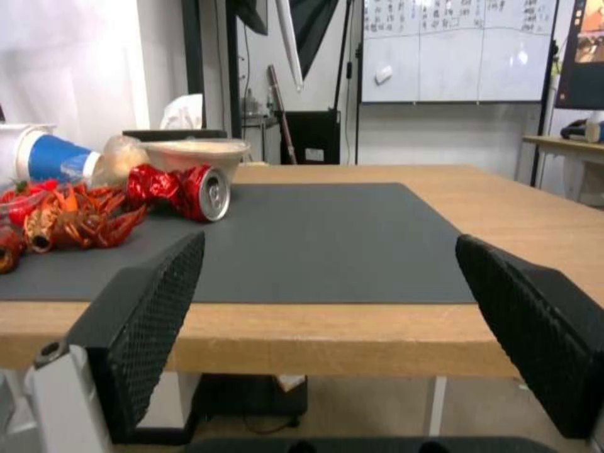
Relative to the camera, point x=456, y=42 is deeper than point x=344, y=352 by 85.3 inches.
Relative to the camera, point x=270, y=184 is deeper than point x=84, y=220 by 11.3 inches.
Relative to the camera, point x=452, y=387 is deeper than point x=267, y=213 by 33.0 inches.
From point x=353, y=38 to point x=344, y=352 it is 106.1 inches.
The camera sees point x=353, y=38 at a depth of 100.2 inches.
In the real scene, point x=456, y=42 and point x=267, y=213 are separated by 99.3 inches, point to point.
